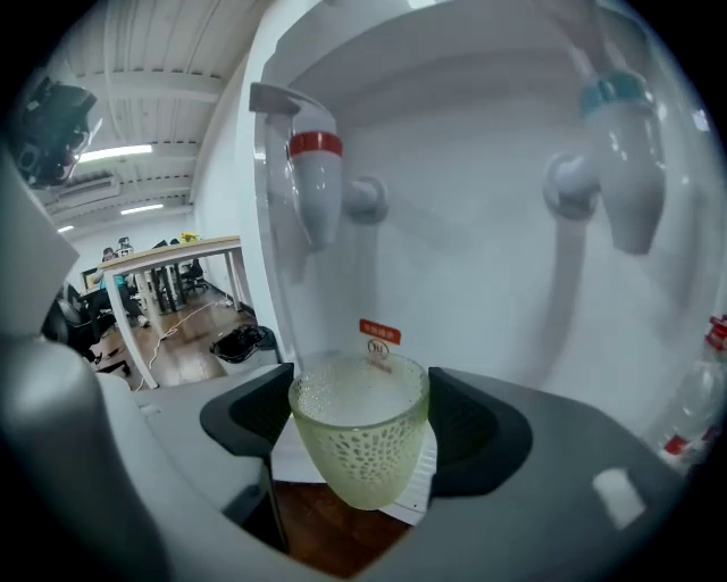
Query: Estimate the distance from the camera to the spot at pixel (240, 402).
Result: Depth: 46 millimetres.
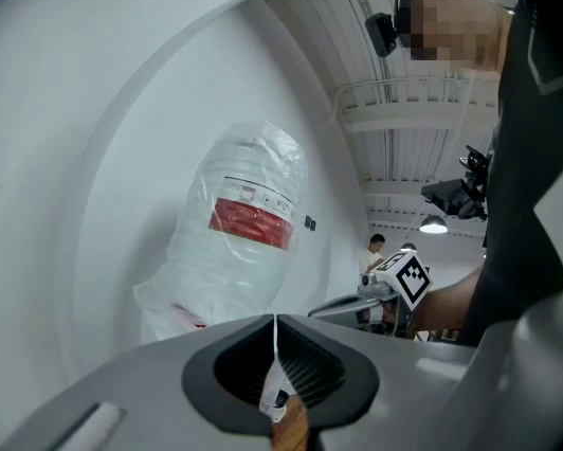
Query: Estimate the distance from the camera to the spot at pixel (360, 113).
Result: Depth: 1835 millimetres.
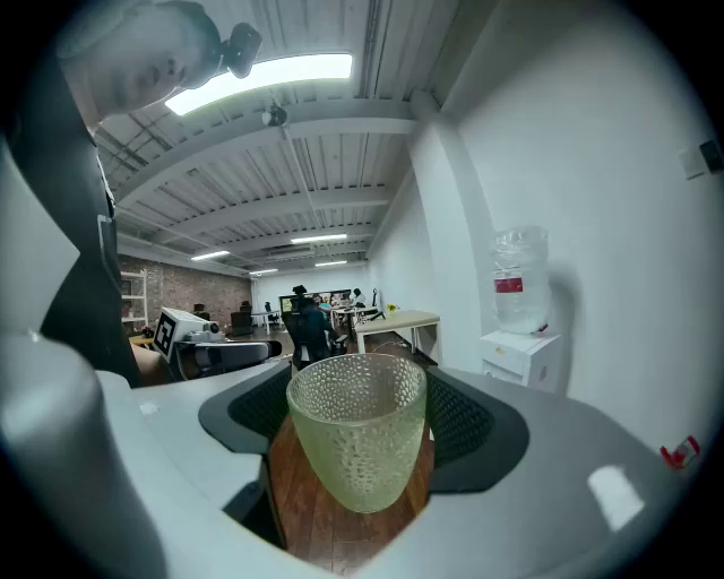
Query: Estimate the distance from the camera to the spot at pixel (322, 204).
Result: Depth: 3053 millimetres.
